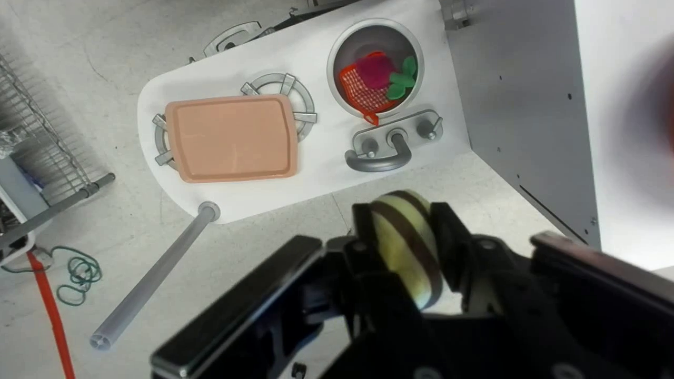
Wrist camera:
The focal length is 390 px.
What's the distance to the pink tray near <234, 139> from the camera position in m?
0.686 metres.

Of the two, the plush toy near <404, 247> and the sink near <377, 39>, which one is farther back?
The sink.

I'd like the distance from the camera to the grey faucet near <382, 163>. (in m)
0.559 metres.

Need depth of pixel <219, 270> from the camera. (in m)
1.372 metres.

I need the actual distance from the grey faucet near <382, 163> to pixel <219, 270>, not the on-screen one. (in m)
0.998 metres.

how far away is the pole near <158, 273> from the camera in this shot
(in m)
0.566 metres.

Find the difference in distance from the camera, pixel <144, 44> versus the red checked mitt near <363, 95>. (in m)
0.422 metres.

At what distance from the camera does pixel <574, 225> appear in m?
0.370 metres.

